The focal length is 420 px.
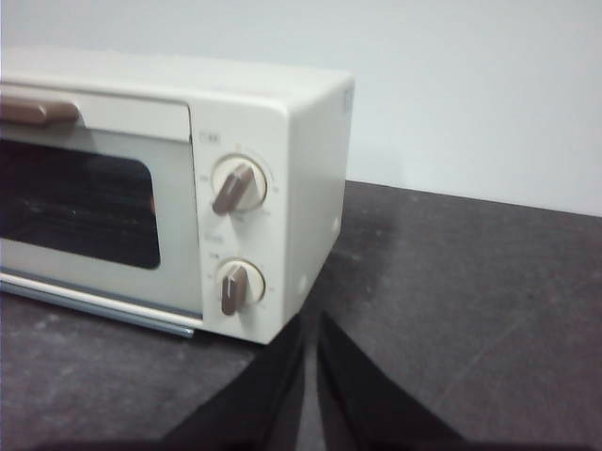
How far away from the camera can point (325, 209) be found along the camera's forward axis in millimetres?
378

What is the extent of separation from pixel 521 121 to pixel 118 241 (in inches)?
22.79

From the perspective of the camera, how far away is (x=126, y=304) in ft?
1.123

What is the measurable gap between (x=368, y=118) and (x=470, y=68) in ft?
0.543

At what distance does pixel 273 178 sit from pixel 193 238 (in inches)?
3.14

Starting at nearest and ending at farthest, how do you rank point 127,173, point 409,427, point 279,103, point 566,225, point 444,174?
point 409,427, point 279,103, point 127,173, point 566,225, point 444,174

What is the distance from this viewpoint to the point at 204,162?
26.7 centimetres

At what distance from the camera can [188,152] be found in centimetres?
26.9

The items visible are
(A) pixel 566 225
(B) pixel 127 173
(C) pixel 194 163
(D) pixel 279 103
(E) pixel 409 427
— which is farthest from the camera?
(A) pixel 566 225

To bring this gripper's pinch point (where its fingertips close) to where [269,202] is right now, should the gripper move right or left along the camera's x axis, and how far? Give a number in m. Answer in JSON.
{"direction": "left", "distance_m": 0.025}

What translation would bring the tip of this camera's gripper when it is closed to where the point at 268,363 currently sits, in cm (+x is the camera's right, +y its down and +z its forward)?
(-0.9, 0.0, -3.3)

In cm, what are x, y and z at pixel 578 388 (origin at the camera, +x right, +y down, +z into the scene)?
(21.1, 12.9, 33.2)

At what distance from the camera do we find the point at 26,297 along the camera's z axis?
39.3 cm

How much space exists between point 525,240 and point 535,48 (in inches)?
10.54

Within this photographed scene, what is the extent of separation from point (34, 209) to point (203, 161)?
6.47 inches

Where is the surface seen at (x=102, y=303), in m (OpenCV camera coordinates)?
(-0.167, 0.064, 0.346)

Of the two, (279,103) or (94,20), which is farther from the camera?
(94,20)

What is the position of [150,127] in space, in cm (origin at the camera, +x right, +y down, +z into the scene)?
(-10.0, -6.1, 26.8)

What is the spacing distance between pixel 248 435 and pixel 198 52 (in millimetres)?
747

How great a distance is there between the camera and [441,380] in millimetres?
332

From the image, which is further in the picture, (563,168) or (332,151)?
(563,168)

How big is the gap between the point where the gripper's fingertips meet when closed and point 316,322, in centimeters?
26.8

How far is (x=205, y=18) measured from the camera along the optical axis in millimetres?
688

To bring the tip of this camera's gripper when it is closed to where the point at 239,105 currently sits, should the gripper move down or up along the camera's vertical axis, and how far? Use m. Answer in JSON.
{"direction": "up", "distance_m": 0.099}

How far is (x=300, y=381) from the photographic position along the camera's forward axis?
0.106 meters

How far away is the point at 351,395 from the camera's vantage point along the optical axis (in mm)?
78
